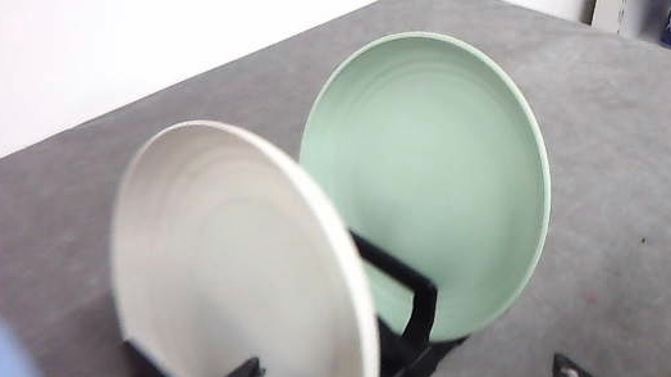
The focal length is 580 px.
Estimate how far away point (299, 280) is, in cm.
30.8
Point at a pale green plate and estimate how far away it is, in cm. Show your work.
Position in the image: (421, 145)
Opposite edges: (355, 53), (526, 281)
Size in the image = √((526 − 355)² + (281 − 53)²) = 285 px
True size ≈ 19.7 cm
Depth = focal length × true size ÷ size in the image = 580 × 19.7 ÷ 285 = 40.1 cm
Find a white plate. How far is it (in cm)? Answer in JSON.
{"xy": [236, 262], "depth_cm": 33.6}
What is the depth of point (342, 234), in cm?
26.1
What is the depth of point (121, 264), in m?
0.37
